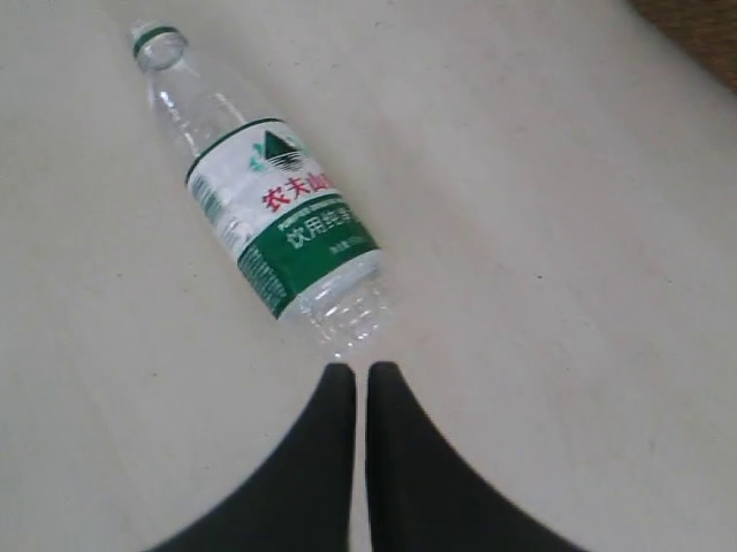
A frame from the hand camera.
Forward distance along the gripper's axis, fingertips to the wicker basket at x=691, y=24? 239 mm.
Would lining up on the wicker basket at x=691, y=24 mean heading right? Yes.
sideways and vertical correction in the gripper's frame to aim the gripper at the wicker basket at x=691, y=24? Right 184 mm / up 79 mm.
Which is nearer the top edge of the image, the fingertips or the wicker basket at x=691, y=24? The wicker basket at x=691, y=24.
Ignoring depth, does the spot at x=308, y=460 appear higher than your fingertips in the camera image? No.
